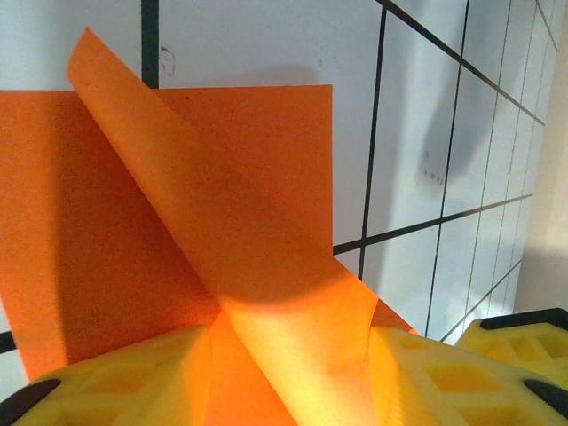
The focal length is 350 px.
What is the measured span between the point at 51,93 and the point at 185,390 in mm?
63

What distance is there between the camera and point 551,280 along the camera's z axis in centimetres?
54.8

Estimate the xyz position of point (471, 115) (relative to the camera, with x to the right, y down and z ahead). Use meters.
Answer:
(0.133, -0.070, 0.245)

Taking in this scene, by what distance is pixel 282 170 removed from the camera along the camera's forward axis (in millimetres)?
109

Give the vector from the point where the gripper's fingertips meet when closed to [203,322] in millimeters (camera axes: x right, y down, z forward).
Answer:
(-23, -5, 2)

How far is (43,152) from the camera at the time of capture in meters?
0.064

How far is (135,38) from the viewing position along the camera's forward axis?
0.072m

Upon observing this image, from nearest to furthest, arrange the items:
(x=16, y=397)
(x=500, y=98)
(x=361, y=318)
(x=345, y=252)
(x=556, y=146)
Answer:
(x=16, y=397), (x=361, y=318), (x=345, y=252), (x=500, y=98), (x=556, y=146)

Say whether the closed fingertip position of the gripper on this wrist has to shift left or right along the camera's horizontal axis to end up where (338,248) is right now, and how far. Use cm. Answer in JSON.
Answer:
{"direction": "right", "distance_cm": 2.1}

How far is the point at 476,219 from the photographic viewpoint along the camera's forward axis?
0.296 metres

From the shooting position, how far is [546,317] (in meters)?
0.143

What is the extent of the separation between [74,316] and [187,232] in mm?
29

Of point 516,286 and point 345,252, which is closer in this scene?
point 345,252

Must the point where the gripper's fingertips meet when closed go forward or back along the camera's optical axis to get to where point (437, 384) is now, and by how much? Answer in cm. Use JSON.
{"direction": "back", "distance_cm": 2.5}

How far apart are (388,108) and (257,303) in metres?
0.113

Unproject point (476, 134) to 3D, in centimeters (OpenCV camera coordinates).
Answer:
(14.4, -6.0, 25.9)

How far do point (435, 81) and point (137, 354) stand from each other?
0.191 meters

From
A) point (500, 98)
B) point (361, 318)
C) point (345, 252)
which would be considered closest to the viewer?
point (361, 318)

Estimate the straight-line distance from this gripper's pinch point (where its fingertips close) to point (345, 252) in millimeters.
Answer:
62

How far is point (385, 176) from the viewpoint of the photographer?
0.163m

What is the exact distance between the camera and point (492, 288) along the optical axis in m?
0.395

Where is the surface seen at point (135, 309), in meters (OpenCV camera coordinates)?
(-0.034, 0.022, 0.081)

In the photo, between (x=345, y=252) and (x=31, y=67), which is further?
(x=345, y=252)

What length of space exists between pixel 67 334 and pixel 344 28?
0.124 m

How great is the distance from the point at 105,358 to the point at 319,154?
0.085 metres

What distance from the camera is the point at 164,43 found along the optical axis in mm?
77

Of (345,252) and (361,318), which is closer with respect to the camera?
(361,318)
